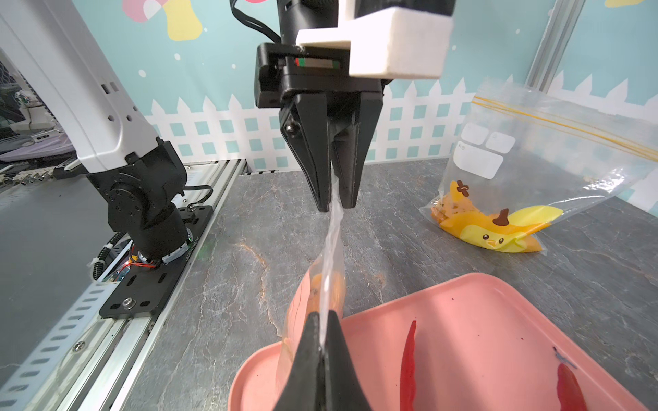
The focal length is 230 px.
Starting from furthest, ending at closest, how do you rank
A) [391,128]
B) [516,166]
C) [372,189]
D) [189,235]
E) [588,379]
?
1. [391,128]
2. [372,189]
3. [189,235]
4. [516,166]
5. [588,379]

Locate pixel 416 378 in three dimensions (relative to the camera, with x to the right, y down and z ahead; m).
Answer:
(0.082, 0.148, 0.203)

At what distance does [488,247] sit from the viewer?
312mm

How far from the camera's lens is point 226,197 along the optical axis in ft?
1.545

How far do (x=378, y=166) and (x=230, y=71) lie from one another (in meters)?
0.387

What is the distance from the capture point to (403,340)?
0.229 meters

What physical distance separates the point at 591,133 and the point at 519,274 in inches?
6.37

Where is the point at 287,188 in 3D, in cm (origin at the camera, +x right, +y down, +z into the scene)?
(-7.6, -2.2, 48.4)

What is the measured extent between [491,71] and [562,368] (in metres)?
0.572

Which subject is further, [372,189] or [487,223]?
[372,189]

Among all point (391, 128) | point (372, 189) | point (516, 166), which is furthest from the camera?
point (391, 128)

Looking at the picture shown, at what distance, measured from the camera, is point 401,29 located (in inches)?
3.21

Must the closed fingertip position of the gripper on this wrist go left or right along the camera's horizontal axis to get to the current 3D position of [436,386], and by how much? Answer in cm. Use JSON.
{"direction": "right", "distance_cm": 9.7}

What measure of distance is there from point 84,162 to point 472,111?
0.429 meters

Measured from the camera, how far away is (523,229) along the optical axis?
0.937 ft

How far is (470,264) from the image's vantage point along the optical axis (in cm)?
30.4

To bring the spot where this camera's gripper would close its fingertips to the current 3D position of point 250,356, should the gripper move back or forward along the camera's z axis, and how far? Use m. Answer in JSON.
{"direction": "forward", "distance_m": 0.134}

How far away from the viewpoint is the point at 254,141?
59.1 centimetres

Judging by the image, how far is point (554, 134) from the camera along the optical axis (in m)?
0.247

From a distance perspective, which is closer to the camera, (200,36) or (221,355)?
(221,355)

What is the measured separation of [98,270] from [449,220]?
0.507 m

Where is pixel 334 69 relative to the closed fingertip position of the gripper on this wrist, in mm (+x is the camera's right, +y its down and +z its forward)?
(7, -131, 58)

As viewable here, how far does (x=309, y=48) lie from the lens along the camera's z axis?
0.146m

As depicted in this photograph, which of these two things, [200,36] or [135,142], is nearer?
[135,142]

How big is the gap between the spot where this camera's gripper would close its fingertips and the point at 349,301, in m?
0.188

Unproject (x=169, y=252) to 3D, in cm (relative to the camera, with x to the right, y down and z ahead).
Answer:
(-21.4, 6.9, 31.9)

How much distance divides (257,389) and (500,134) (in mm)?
355
